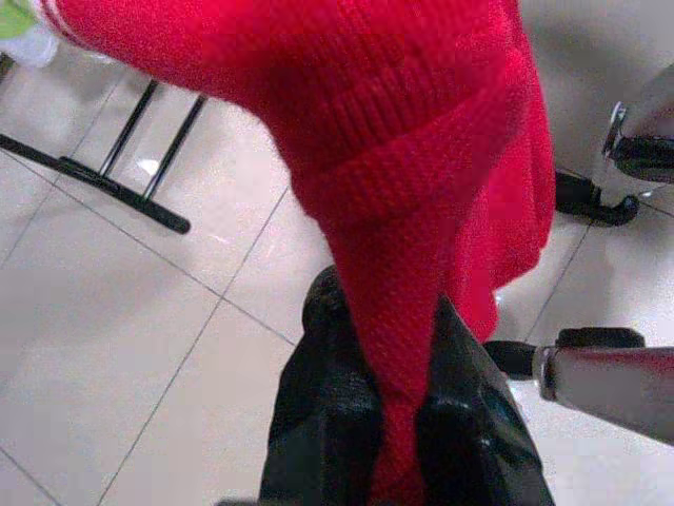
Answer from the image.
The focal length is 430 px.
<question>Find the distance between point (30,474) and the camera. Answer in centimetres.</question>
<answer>Around 89.8 cm.</answer>
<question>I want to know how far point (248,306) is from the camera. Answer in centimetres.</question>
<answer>It's 87.4 cm away.</answer>
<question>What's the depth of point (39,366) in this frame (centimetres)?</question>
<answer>It's about 92.5 cm away.</answer>
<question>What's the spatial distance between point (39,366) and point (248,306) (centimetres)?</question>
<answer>It's about 48.6 cm.</answer>
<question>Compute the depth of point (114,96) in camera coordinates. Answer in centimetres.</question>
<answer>About 101.0 cm.</answer>
